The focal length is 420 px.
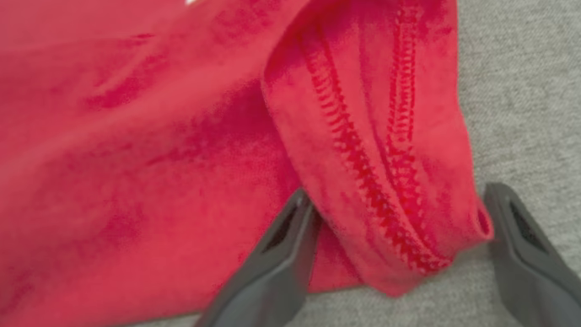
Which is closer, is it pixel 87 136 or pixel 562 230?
pixel 562 230

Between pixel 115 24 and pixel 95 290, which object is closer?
pixel 95 290

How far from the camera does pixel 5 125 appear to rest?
0.460 ft

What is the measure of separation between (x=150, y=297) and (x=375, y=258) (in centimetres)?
5.3

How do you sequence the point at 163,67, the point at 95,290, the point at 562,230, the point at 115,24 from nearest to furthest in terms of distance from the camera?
the point at 562,230 < the point at 95,290 < the point at 163,67 < the point at 115,24

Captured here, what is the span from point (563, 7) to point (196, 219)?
125 millimetres

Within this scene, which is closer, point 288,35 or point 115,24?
point 288,35

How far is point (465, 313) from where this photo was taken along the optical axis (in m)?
0.083

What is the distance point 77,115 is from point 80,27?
0.042m

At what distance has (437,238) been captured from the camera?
0.084m

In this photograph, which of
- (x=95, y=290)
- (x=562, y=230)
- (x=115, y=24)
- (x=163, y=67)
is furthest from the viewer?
(x=115, y=24)

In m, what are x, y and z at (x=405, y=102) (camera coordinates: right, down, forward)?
(0.027, -0.015, 0.097)

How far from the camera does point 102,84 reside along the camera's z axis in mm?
137

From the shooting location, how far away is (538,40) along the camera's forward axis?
4.41 inches

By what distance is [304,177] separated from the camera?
95 mm

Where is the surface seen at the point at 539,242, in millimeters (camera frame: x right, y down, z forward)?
(50, 16, 76)

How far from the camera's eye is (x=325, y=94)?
3.78 inches

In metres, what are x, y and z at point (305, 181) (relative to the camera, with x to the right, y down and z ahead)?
(0.004, 0.004, 0.095)

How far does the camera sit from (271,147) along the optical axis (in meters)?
0.110

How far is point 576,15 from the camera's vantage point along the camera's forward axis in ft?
0.371

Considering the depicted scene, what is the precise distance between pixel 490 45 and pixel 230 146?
8.0cm

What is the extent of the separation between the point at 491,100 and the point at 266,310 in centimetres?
7.9

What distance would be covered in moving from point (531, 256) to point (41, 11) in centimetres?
18.3
